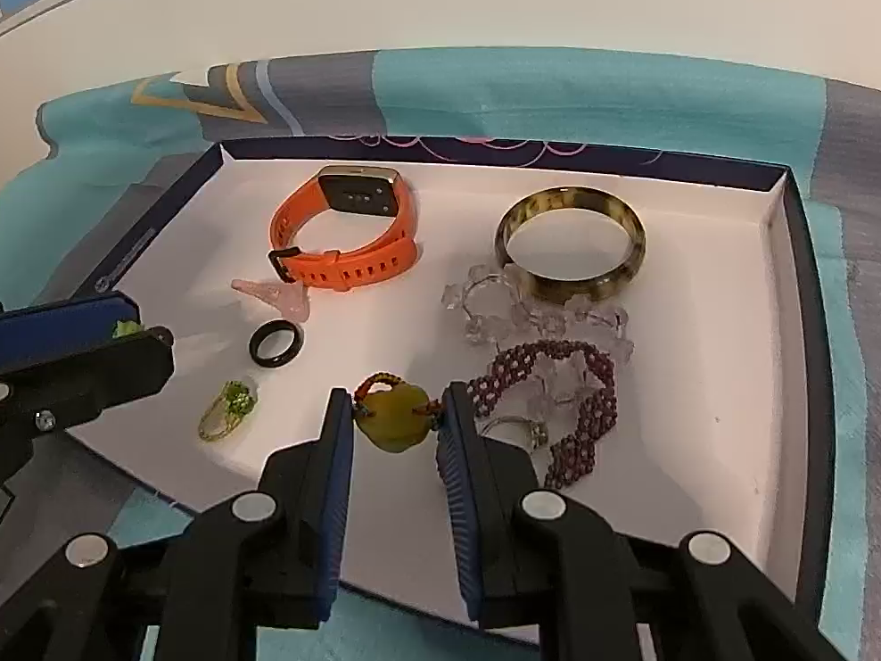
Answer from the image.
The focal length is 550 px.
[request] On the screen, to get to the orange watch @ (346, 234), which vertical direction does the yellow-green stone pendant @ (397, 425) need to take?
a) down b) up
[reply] b
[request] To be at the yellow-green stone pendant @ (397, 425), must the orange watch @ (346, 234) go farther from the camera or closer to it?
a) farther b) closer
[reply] b
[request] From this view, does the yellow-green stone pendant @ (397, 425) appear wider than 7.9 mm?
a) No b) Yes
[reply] b
